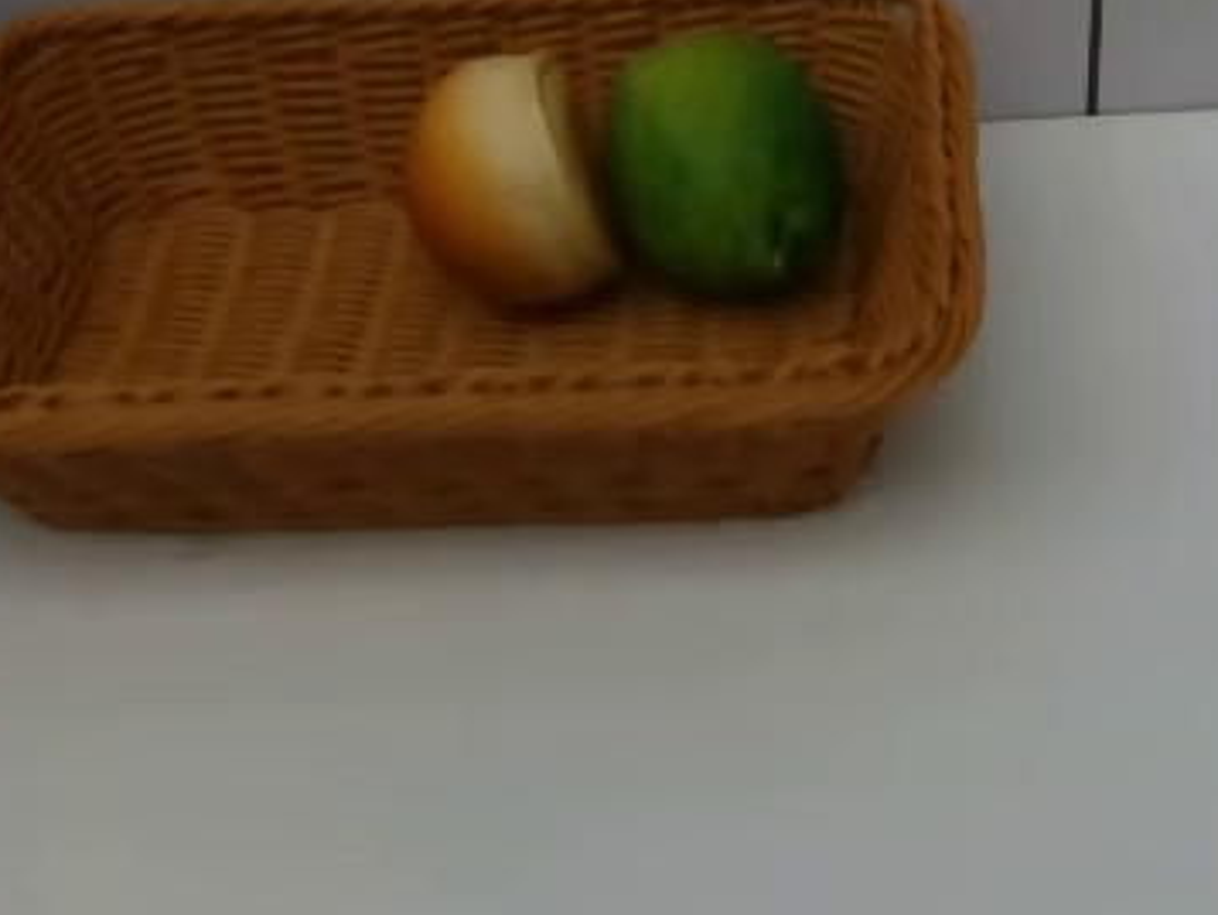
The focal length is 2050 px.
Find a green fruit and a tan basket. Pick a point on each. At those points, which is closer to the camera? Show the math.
Green fruit: pixel (725, 145), depth: about 52.2 cm
Tan basket: pixel (141, 291), depth: about 58.5 cm
Depths: 52.2 < 58.5
Closer to the camera: green fruit
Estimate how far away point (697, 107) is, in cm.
52.7
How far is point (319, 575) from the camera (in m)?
0.513
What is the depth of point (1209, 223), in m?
0.585
